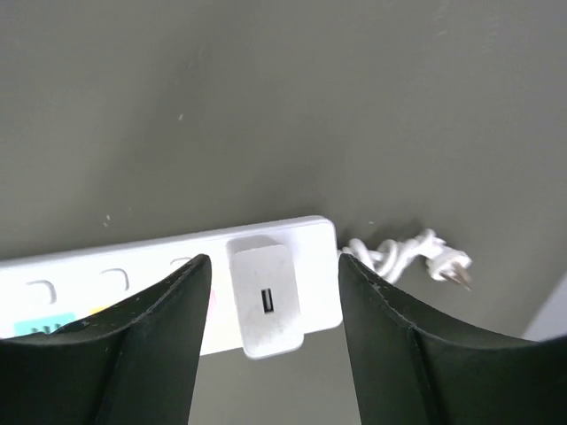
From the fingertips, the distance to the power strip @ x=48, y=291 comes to 14.7 centimetres.
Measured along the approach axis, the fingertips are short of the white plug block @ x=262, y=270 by 0.7 centimetres.
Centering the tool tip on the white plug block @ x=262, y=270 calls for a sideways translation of 0.6 centimetres to the left.
